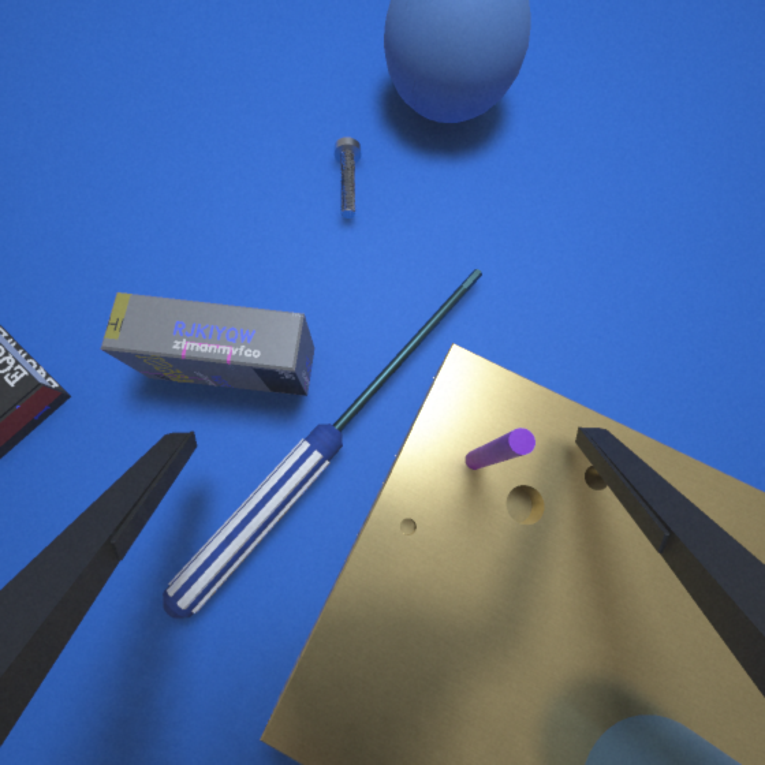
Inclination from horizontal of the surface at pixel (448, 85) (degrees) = 82
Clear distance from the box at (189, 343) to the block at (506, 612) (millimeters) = 39
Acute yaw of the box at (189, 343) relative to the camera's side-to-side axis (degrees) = 6
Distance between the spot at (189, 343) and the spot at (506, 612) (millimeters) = 119
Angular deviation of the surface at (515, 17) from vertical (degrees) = 40
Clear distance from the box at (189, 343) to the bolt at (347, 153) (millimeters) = 56
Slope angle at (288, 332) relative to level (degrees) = 0
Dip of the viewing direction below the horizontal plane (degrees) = 74
